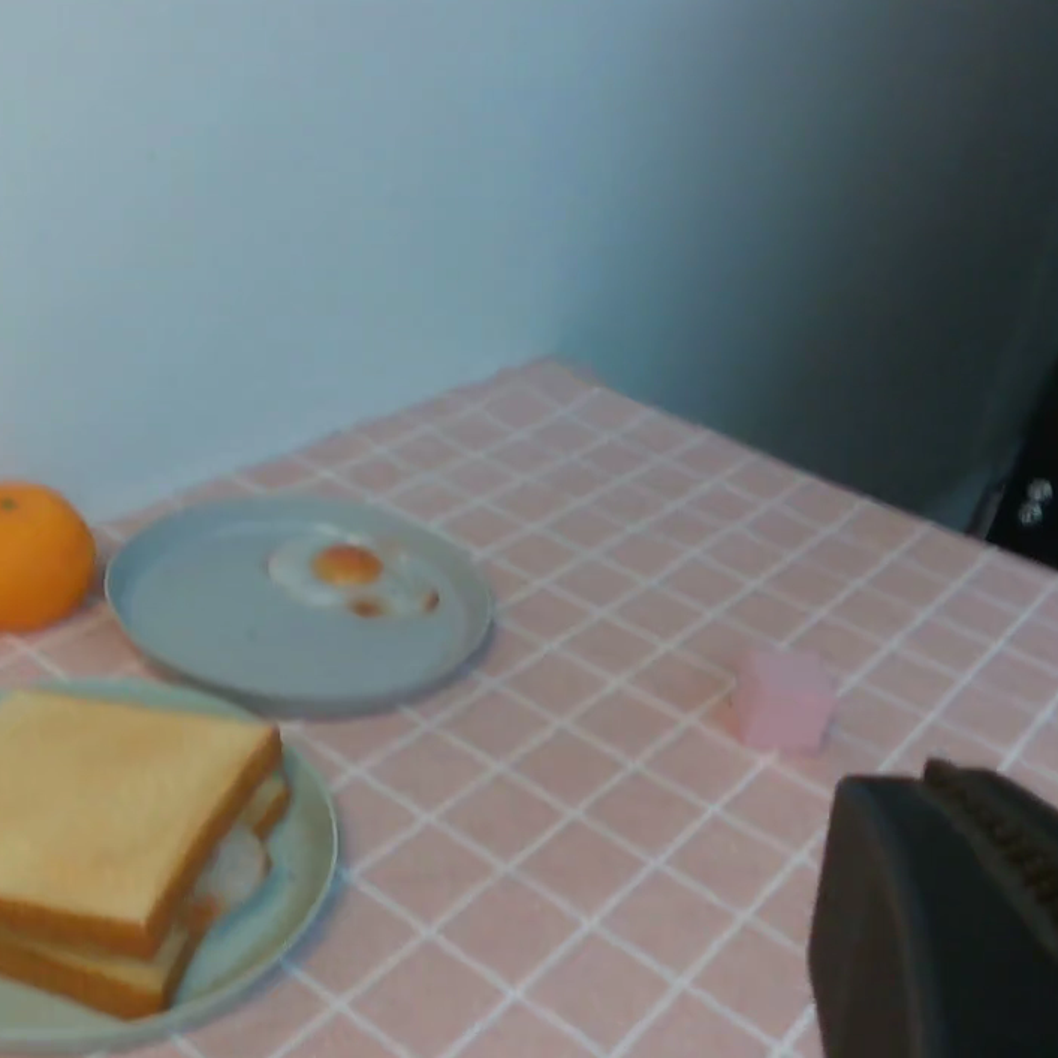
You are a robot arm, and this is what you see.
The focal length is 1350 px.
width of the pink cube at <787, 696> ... 4.3 cm
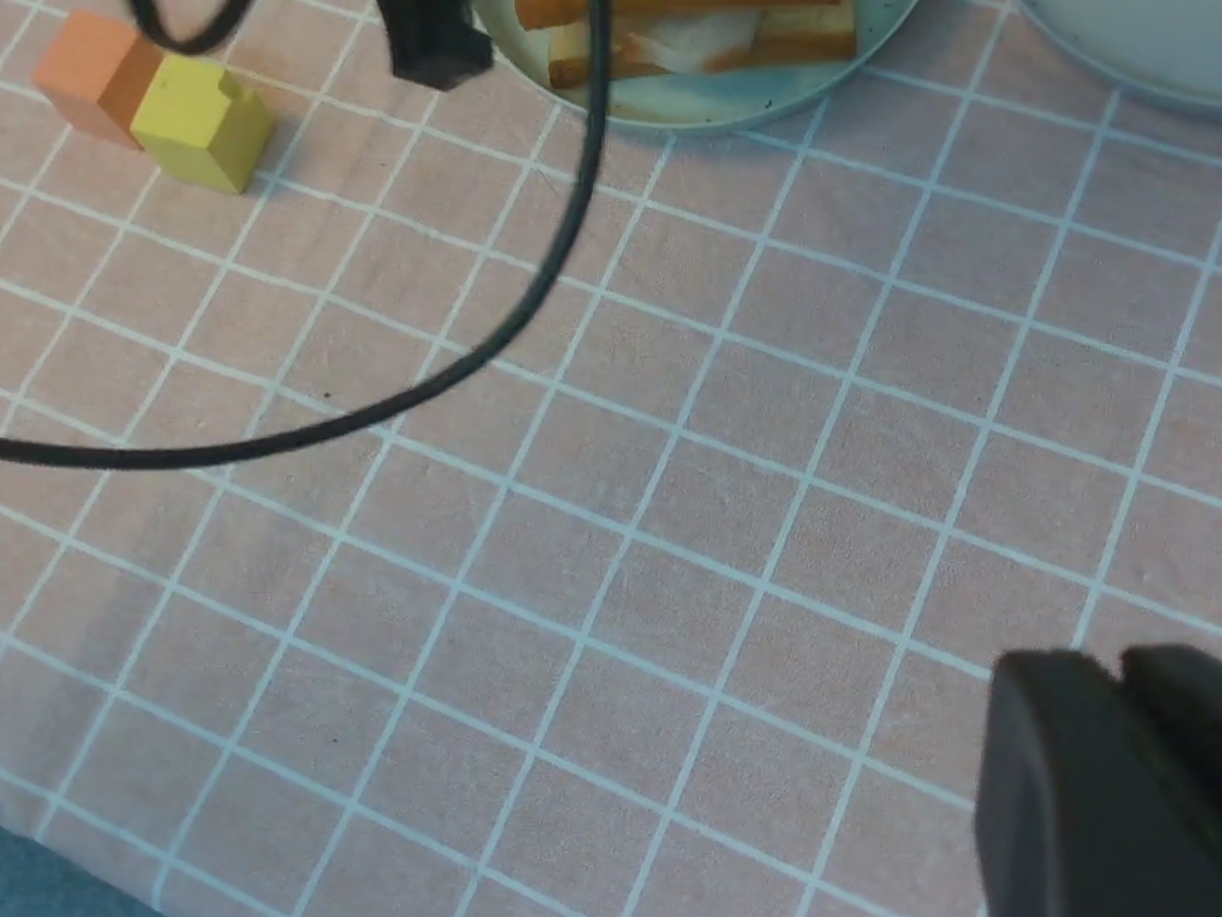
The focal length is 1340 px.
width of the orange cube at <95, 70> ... 4.1 cm
